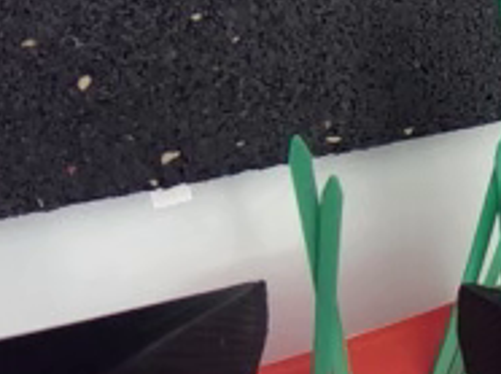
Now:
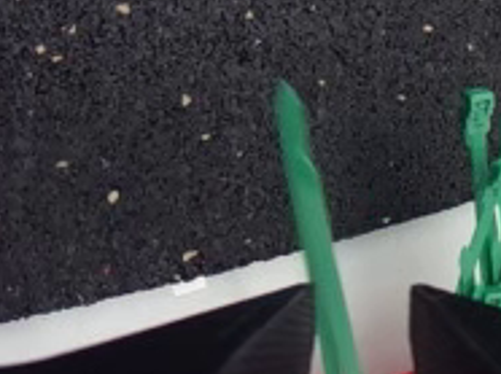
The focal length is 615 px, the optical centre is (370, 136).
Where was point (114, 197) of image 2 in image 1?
[85, 83]
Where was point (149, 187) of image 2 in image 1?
[127, 72]
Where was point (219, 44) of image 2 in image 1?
out of view
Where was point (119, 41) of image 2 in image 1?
out of view
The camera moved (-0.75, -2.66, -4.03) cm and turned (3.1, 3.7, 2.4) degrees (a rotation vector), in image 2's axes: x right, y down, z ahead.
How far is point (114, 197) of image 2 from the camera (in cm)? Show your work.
In image 1: (85, 83)
Lens distortion: too large to triangulate
Depth by eye ≈ 22.0 cm
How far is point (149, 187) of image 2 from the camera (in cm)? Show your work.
In image 1: (127, 72)
Lens distortion: too large to triangulate
Depth by eye ≈ 22.5 cm
